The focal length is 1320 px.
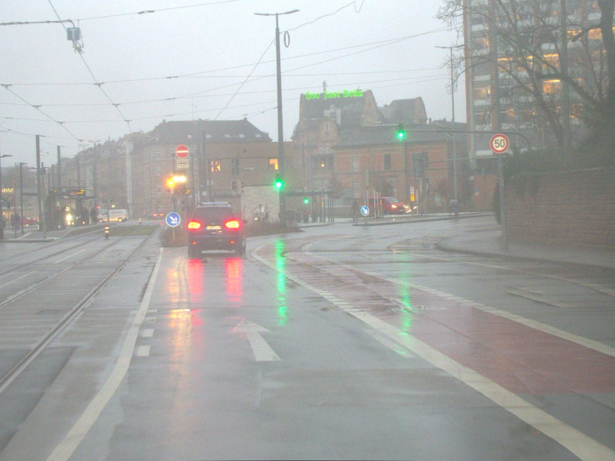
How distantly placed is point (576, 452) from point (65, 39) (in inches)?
993

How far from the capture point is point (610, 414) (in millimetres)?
9851

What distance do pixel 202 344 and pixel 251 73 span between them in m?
12.3

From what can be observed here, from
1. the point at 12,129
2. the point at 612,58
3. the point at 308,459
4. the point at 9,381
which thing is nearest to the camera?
the point at 308,459

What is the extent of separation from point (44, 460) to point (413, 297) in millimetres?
33783

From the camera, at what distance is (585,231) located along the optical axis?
40840mm

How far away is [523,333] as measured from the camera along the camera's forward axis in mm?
40995

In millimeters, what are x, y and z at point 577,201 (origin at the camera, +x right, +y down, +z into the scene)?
(8556, -898, 41857)

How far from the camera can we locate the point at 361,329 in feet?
51.9

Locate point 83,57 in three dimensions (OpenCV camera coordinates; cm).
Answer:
(-537, -414, 3159)

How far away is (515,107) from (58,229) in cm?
1593

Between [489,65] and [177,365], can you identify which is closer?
[489,65]

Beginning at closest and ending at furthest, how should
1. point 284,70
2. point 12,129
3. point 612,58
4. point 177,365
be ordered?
point 12,129, point 612,58, point 177,365, point 284,70

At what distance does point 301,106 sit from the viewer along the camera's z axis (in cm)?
5934

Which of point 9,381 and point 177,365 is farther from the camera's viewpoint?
point 177,365

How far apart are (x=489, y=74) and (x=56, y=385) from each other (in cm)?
3109

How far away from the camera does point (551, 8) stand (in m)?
40.3

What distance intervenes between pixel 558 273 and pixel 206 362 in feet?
61.5

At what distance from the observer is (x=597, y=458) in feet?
26.4

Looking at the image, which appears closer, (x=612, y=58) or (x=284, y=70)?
(x=612, y=58)

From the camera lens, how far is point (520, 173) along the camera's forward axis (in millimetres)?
50212

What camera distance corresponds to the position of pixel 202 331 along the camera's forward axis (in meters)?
59.6

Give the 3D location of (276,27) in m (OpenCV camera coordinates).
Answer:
(-1.40, -9.07, 59.30)
